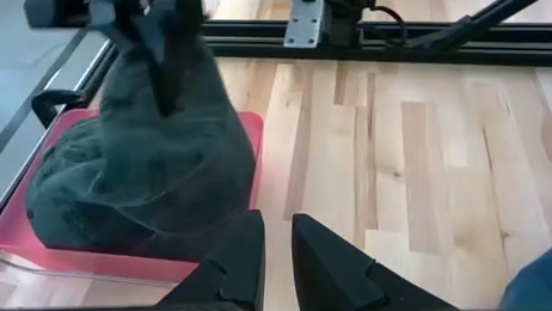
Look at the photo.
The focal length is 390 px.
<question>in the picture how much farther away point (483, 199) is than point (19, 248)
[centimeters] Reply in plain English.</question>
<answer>Point (483, 199) sits deeper in the scene than point (19, 248), by 6.2 cm.</answer>
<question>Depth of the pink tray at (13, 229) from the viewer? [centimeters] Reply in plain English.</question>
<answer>The z-distance from the camera to the pink tray at (13, 229) is 37.7 cm.</answer>
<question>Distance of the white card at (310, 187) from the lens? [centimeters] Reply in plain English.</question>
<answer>This image doesn't seem to have a white card in it.</answer>
